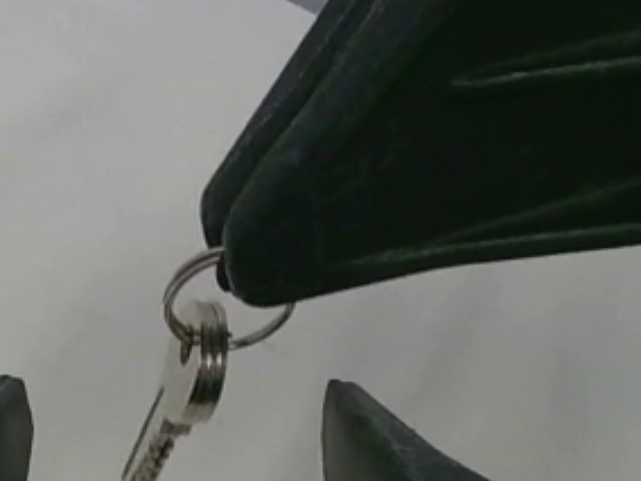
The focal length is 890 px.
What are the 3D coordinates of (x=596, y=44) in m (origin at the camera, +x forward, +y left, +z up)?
(0.118, -0.034, 0.024)

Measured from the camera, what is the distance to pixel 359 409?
4.87 inches

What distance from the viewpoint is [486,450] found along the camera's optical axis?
0.349 m

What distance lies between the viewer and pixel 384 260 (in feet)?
0.393

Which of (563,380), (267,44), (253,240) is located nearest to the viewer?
(253,240)

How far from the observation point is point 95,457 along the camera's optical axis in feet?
0.908

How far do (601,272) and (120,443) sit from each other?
29.0 cm

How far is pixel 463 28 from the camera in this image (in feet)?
0.362

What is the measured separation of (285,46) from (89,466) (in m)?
0.340

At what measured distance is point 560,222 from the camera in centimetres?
12.4

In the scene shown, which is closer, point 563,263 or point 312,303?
point 312,303

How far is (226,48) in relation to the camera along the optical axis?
0.521m

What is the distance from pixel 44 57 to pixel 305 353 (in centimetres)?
21.5

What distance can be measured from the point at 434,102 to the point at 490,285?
329 millimetres

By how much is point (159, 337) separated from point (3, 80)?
0.561 feet

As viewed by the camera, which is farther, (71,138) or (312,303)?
(71,138)

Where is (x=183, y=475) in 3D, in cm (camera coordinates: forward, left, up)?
(28.6, 4.5, -7.8)

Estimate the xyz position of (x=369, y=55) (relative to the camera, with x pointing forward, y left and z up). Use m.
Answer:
(0.111, -0.006, 0.022)

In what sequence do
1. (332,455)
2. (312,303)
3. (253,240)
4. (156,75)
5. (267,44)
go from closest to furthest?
(253,240) → (332,455) → (312,303) → (156,75) → (267,44)

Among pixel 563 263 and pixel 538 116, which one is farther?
pixel 563 263

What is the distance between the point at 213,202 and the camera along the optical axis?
0.122m

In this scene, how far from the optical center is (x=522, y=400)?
1.245 ft
